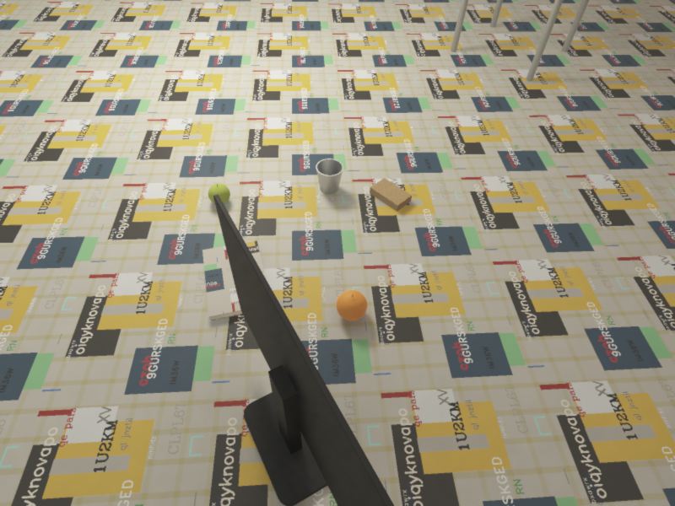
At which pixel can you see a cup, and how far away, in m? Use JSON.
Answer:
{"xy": [329, 181], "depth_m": 1.352}

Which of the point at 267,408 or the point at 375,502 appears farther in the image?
the point at 267,408

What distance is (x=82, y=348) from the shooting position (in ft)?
3.387

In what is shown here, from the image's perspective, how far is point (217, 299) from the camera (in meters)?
1.109

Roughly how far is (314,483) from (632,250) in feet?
3.584

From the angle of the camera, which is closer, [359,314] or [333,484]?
[333,484]

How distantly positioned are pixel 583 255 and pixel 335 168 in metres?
0.770

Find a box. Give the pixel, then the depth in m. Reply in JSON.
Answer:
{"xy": [391, 194], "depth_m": 1.373}

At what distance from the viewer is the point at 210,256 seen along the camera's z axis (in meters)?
1.199

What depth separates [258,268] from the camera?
0.639 metres

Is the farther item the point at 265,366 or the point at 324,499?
the point at 265,366

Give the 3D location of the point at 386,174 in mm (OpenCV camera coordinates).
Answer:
(161, -262, 1477)

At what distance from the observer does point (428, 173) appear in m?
1.487

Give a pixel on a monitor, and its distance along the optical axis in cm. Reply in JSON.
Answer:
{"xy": [295, 401], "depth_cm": 70.7}

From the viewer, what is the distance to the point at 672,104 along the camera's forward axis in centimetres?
182.1

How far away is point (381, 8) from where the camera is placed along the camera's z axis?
93.30 inches

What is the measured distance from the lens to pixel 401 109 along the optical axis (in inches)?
68.41

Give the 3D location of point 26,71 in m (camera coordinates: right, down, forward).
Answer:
(-1.283, -0.750, 1.837)

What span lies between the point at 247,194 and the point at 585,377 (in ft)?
3.415

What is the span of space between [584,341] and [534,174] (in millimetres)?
641
